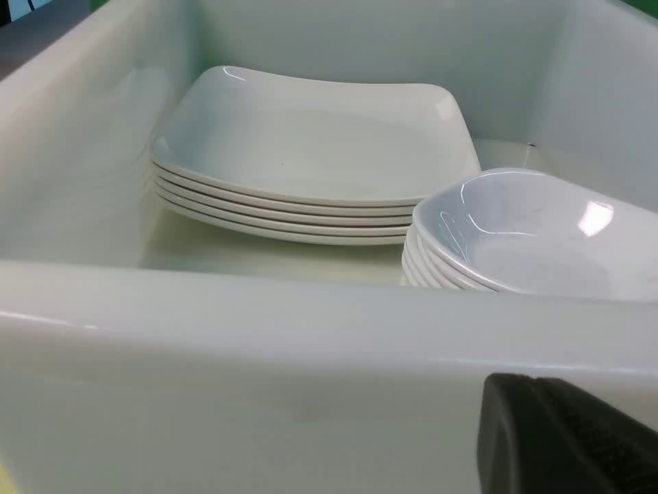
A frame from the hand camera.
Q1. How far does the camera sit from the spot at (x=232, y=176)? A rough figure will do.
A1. The camera is 46 cm from the spot at (x=232, y=176).

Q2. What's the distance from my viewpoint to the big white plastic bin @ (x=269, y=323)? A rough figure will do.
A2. Roughly 14 cm from the viewpoint.

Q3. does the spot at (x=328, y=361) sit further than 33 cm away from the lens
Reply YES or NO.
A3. NO

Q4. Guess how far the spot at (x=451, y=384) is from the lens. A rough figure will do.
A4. Looks like 13 cm.

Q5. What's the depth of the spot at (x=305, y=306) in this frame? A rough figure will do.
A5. It's 15 cm away.

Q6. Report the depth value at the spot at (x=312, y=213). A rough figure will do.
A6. I'd estimate 40 cm.

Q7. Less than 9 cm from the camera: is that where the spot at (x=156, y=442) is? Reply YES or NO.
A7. NO

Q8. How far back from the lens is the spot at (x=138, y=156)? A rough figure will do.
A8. Looks like 41 cm.

